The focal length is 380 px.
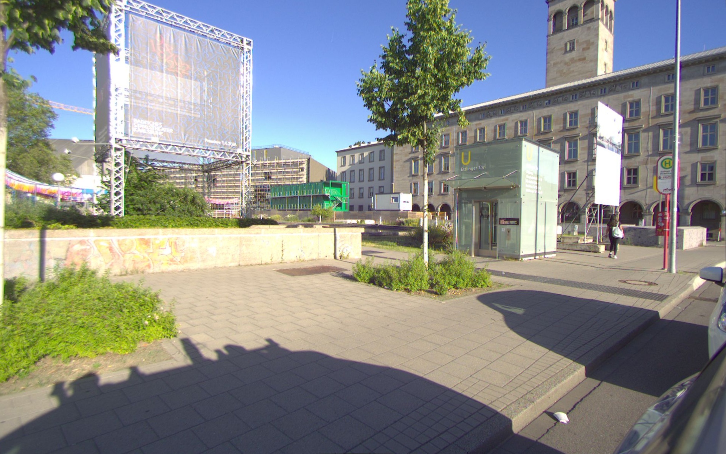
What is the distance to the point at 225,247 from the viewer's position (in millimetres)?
9187

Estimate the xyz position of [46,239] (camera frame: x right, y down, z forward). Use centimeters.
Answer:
(-576, 30, 694)

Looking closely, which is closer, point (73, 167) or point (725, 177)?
point (725, 177)

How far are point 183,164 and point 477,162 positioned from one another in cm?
1463

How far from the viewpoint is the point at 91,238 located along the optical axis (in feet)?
24.3

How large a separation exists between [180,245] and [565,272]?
32.0 feet

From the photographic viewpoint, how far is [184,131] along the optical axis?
48.4ft

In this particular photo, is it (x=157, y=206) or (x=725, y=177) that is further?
(x=725, y=177)

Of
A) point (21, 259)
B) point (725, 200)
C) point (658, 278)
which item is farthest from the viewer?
point (725, 200)

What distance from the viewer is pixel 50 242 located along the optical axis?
6.99m

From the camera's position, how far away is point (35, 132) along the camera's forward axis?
60870 millimetres

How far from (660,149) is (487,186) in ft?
149

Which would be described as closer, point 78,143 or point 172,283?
point 172,283

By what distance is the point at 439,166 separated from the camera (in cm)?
6988

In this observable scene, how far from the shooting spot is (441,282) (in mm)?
7176

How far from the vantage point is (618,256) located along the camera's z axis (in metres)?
15.5

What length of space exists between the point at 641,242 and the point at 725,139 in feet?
97.9

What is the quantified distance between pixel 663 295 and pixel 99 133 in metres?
19.4

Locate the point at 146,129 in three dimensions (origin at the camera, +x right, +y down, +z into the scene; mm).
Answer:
(-7802, -3301, 13861)

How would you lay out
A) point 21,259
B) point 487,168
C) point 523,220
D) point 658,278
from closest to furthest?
point 21,259 → point 658,278 → point 523,220 → point 487,168

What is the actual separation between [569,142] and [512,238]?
158ft

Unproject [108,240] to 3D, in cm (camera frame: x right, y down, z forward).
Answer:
(-504, 33, 758)

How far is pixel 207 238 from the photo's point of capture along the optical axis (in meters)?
8.91
